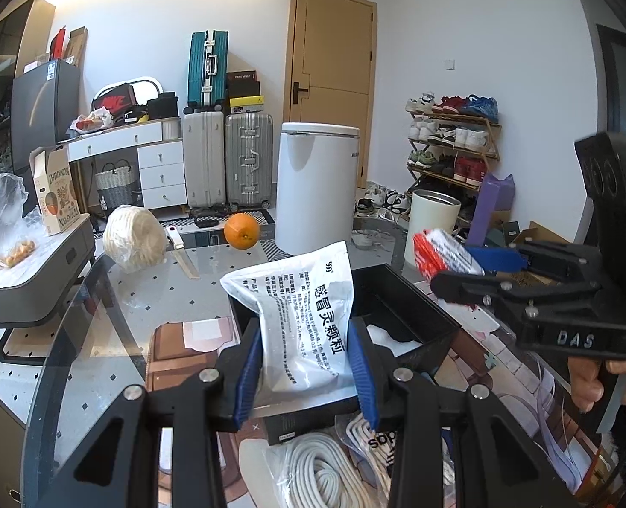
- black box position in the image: (411, 311)
